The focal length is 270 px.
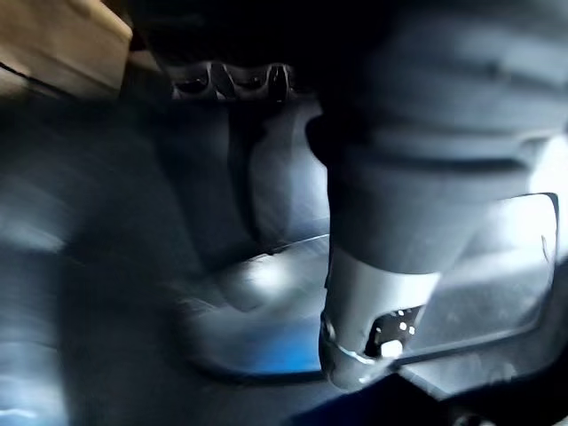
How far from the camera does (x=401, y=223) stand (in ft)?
0.21

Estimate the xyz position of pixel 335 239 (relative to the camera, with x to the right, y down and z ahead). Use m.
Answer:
(0.013, 0.005, 0.079)

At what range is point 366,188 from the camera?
2.48 inches

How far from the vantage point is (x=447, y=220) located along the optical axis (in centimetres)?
6.2

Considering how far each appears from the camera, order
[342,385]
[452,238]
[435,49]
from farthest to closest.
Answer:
[342,385] → [452,238] → [435,49]

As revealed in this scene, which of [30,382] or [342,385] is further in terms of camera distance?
[30,382]

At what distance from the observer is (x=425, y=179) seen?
57mm

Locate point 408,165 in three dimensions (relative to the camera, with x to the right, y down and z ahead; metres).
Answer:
(0.025, -0.012, 0.057)

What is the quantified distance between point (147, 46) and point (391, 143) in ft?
0.45

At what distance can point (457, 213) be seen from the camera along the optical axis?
0.06 m

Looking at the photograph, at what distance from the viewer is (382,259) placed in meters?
0.07

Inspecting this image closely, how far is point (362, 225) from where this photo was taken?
0.07 meters

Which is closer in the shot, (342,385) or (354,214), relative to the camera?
(354,214)

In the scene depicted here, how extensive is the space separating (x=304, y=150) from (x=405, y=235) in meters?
0.10

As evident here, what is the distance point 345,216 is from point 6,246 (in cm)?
18.4

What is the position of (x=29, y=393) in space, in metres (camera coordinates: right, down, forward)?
(-0.150, 0.099, 0.149)

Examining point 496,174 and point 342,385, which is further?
point 342,385

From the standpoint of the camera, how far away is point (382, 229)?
66mm

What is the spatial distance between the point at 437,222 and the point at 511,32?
0.04 meters

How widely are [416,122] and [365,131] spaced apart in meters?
0.01

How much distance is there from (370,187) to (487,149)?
0.02 m

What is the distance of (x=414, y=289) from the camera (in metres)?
0.07

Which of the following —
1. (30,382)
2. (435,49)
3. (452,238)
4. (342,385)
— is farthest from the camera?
(30,382)
